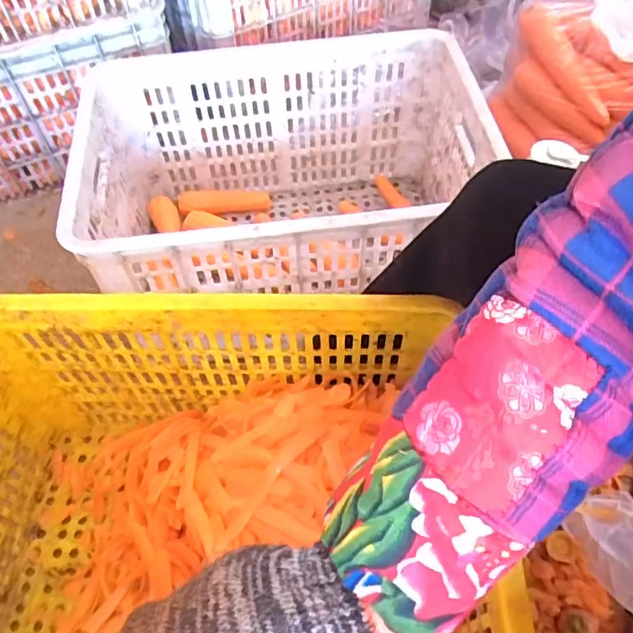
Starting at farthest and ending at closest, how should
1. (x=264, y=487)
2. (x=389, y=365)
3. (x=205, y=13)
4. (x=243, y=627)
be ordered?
(x=205, y=13) → (x=389, y=365) → (x=264, y=487) → (x=243, y=627)

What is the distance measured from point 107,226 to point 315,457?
0.418 m

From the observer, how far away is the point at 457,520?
0.767 feet

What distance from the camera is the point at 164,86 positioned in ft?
2.667

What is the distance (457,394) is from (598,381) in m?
0.057

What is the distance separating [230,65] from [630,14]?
1.872 ft

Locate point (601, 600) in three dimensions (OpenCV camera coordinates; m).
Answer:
(0.318, 0.317, 0.622)

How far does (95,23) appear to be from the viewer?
842 mm

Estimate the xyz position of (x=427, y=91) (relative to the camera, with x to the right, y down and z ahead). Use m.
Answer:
(0.173, -0.350, 0.869)

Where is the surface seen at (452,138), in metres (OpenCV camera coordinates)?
(0.198, -0.260, 0.815)

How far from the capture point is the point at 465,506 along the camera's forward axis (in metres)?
0.234

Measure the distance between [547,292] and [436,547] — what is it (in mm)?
117

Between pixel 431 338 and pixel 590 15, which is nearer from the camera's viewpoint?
pixel 431 338

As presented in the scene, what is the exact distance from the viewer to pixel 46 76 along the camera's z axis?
2.855ft

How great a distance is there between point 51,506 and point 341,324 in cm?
46.1

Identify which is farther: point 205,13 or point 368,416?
point 205,13

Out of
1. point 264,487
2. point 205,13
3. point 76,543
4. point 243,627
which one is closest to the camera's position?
point 243,627

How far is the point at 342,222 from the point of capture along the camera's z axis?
24.14 inches

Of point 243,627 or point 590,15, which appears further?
point 590,15

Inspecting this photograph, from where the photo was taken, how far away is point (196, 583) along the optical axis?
0.250 meters

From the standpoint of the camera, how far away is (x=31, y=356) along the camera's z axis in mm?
597

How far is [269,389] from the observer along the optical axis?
2.143ft

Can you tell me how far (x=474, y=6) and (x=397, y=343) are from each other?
3.106 ft
